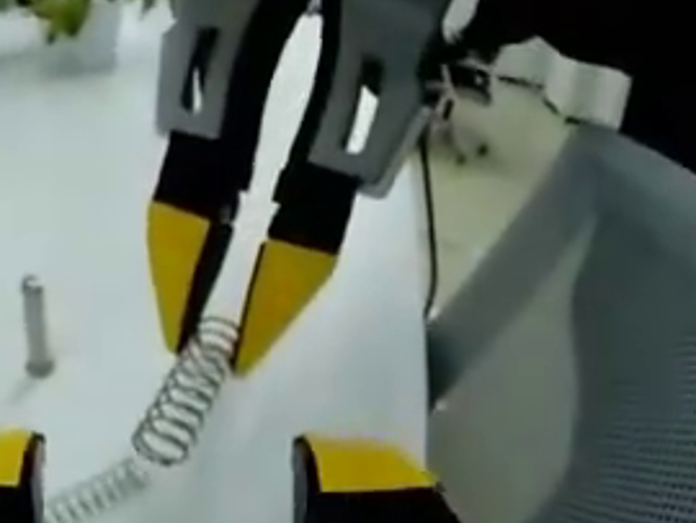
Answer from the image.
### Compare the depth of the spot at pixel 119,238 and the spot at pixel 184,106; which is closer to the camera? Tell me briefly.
The spot at pixel 184,106 sits closer.

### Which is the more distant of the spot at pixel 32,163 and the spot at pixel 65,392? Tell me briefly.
The spot at pixel 32,163, I'd say.

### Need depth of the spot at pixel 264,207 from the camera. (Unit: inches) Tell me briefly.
18.2 inches.

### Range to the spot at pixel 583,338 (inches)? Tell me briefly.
10.4 inches or so.

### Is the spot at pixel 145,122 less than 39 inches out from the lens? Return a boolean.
True

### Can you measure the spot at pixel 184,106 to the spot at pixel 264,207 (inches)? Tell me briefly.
About 12.1 inches.

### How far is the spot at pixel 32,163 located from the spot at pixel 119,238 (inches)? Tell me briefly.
Estimated: 6.7 inches.

